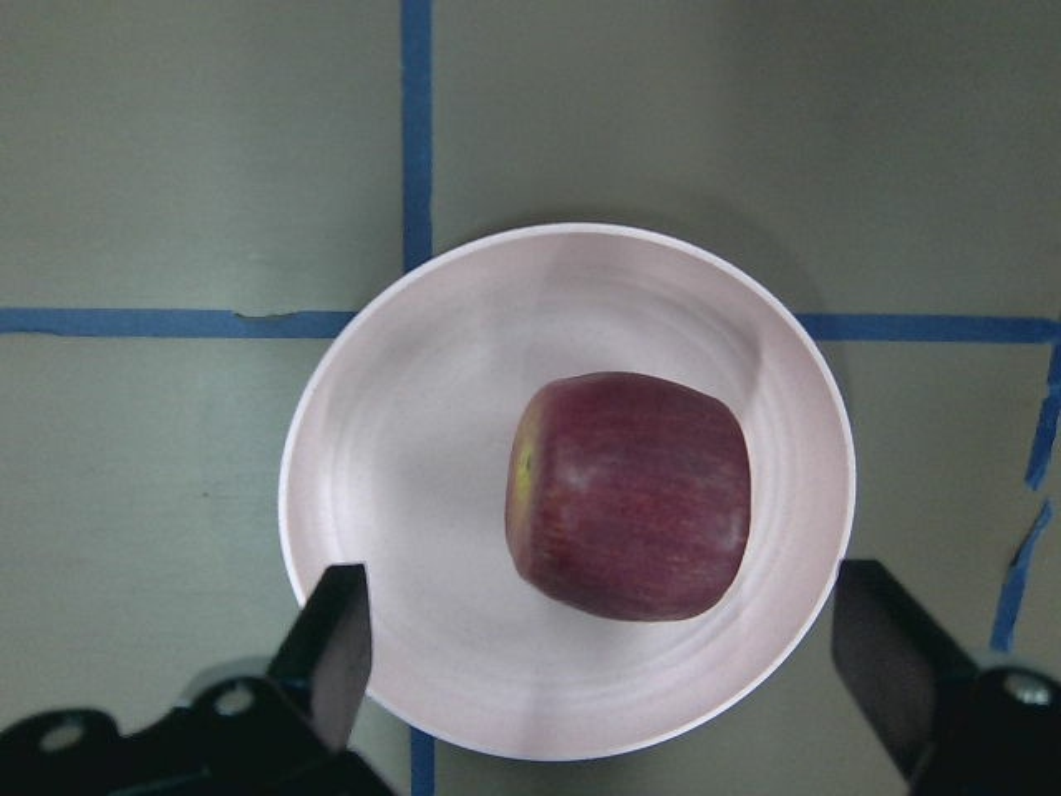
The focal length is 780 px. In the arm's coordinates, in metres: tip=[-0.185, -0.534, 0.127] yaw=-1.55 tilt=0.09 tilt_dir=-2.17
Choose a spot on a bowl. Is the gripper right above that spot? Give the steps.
Bowl: at (418, 393)
Spot straight below the gripper: (577, 493)
Offset right in the image ≈ -0.049 m
Offset up in the image ≈ 0.011 m
Image right, in the arm's axes = (cos(yaw), sin(yaw)) = (cos(-1.55), sin(-1.55)) = (0.021, -1.000)
Image up, in the arm's axes = (-sin(yaw), cos(yaw)) = (1.000, 0.021)
Move = offset right × image right + offset up × image up = -0.049 × (0.021, -1.000) + 0.011 × (1.000, 0.021) = (0.010, 0.049) m
New position = tip + move = (-0.185, -0.534) + (0.010, 0.049) = (-0.175, -0.485) m
Distance to move = √(0.010² + 0.049²) = 0.050 m
Lined up (within 0.02 m)? 0.050 ≥ 0.02, so no
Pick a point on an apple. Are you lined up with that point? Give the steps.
Apple: at (627, 496)
Spot straight below the gripper: (577, 493)
Offset right in the image ≈ 0.013 m
Offset up in the image ≈ 0.000 m
Image right, in the arm's axes = (cos(yaw), sin(yaw)) = (cos(-1.55), sin(-1.55)) = (0.021, -1.000)
Image up, in the arm's axes = (-sin(yaw), cos(yaw)) = (1.000, 0.021)
Move = offset right × image right + offset up × image up = 0.013 × (0.021, -1.000) + 0.000 × (1.000, 0.021) = (0.000, -0.013) m
New position = tip + move = (-0.185, -0.534) + (0.000, -0.013) = (-0.185, -0.547) m
Distance to move = √(0.000² + (-0.013)²) = 0.013 m
Lined up (within 0.02 m)? 0.013 < 0.02, so yes
